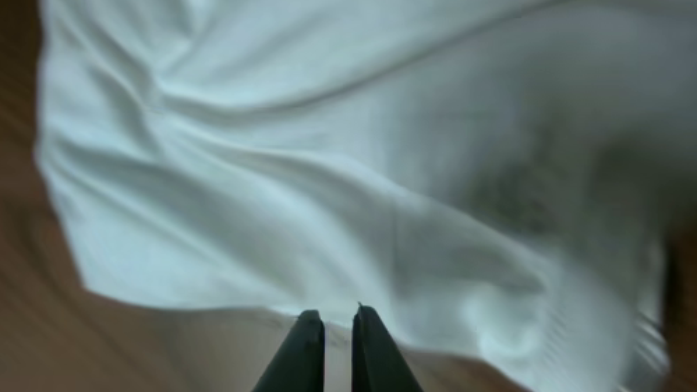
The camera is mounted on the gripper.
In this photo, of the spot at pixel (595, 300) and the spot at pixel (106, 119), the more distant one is the spot at pixel (106, 119).
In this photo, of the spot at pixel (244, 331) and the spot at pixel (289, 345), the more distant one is the spot at pixel (244, 331).
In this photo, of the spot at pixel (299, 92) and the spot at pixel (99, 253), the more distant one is the spot at pixel (99, 253).
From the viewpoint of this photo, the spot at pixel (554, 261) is 15.9 centimetres away.
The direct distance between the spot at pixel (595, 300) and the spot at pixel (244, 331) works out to 14.2 centimetres.
